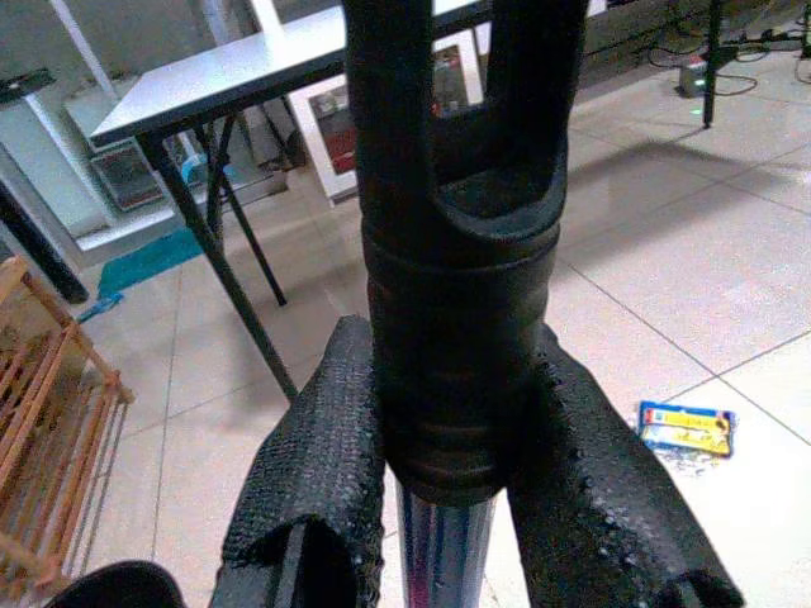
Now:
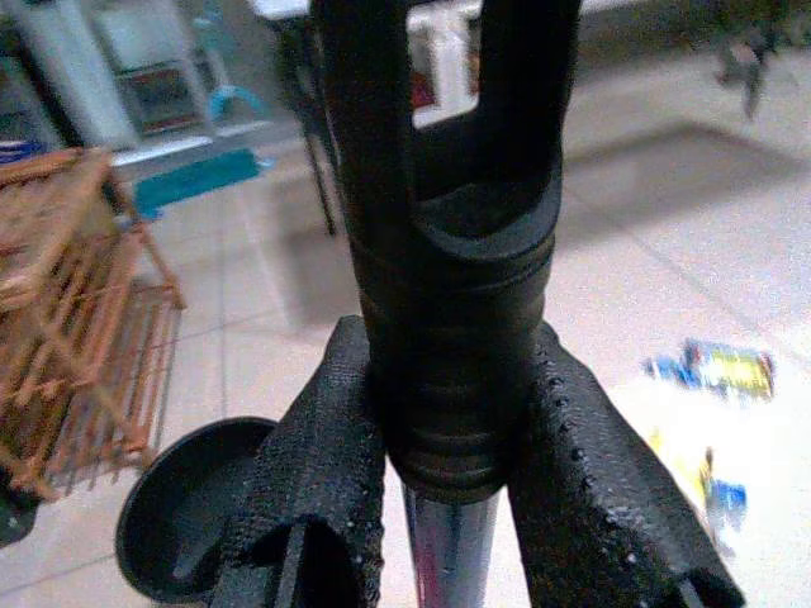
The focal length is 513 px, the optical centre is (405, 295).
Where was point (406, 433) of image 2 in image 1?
on the gripper
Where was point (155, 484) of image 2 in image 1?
out of view
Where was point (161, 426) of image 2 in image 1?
[88, 544]
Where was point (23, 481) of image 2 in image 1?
out of view
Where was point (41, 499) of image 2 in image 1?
out of view
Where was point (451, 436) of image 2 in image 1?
on the gripper
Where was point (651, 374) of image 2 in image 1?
hidden
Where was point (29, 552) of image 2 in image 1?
out of view
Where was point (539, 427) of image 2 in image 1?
on the gripper
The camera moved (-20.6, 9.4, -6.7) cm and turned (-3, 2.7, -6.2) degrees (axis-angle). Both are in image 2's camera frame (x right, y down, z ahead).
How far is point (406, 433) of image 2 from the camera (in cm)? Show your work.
In image 1: it moves with the camera, so can't triangulate
Estimated depth: about 7.5 cm
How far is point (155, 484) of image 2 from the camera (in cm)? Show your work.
In image 1: out of view, so can't triangulate
Estimated depth: about 73.0 cm
